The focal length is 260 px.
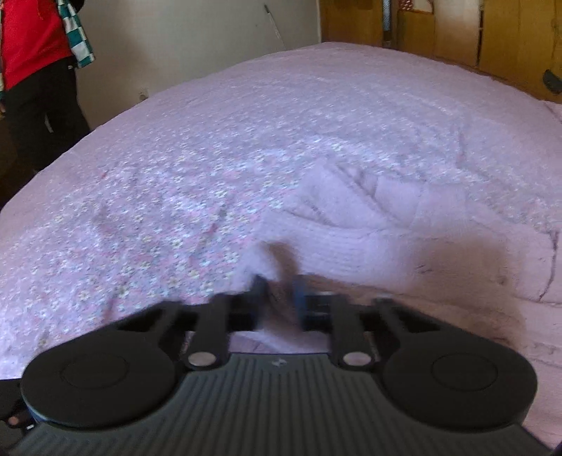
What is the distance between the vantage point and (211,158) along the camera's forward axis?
33.8 cm

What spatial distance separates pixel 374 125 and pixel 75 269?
0.452m

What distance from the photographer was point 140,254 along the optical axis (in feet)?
0.747

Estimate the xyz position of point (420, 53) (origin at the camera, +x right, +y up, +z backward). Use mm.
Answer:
(1447, 1742, -2069)

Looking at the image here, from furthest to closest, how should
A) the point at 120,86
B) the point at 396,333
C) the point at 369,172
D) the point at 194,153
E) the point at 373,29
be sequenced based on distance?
1. the point at 373,29
2. the point at 120,86
3. the point at 194,153
4. the point at 369,172
5. the point at 396,333

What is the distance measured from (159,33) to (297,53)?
4.234ft

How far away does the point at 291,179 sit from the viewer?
0.938 feet

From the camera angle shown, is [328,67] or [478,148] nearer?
[478,148]

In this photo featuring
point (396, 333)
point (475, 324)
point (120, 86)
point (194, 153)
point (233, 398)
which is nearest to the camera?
point (233, 398)

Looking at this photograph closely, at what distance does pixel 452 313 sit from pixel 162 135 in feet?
1.572

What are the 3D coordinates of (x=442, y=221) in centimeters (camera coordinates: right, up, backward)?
(15.2, -0.1, -21.8)

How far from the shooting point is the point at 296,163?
31.0 centimetres

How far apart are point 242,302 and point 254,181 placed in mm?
207

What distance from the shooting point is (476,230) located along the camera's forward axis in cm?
20.2

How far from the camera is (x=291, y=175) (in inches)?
11.51

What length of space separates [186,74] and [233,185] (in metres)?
1.949

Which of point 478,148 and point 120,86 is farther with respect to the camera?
point 120,86

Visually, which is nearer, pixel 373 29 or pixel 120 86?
pixel 120 86

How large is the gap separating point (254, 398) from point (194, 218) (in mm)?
231

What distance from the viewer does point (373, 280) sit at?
0.166 metres

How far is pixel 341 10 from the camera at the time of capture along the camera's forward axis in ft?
8.145

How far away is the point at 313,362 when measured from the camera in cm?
5.6

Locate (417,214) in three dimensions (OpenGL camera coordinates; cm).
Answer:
(12.9, 0.5, -22.9)
